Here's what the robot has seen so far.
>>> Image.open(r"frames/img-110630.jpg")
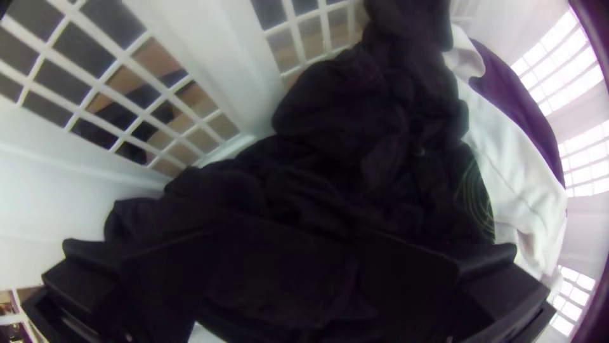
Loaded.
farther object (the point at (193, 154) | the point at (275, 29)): The point at (193, 154)
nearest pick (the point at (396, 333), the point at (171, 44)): The point at (396, 333)
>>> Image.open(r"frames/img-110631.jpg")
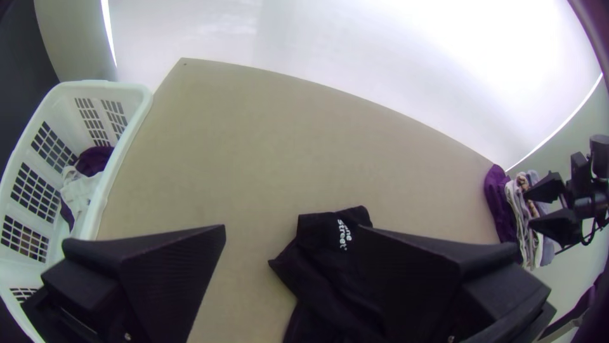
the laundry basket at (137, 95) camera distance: 0.334 m
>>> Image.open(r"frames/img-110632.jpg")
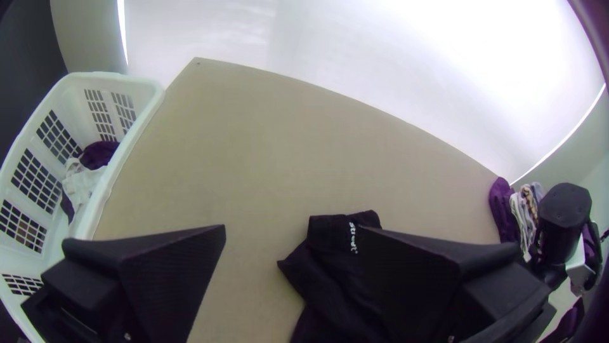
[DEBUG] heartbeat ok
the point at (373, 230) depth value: 0.091 m
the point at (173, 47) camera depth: 0.509 m
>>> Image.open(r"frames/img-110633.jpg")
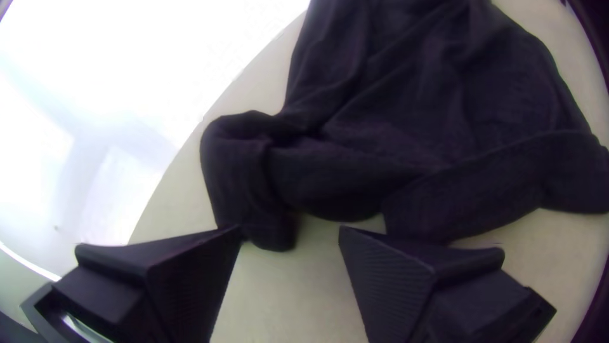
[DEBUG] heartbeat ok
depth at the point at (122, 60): 0.320 m
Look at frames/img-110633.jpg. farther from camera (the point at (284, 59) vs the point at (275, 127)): The point at (284, 59)
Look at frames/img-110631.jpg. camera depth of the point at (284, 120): 0.381 m
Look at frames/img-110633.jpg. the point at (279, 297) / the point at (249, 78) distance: 0.345 m
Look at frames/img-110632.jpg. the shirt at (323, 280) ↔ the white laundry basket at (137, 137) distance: 0.342 m
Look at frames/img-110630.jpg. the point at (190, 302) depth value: 0.069 m
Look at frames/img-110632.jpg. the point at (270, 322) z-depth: 0.218 m
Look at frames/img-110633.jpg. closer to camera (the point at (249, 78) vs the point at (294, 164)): The point at (294, 164)
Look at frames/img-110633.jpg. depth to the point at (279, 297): 0.145 m
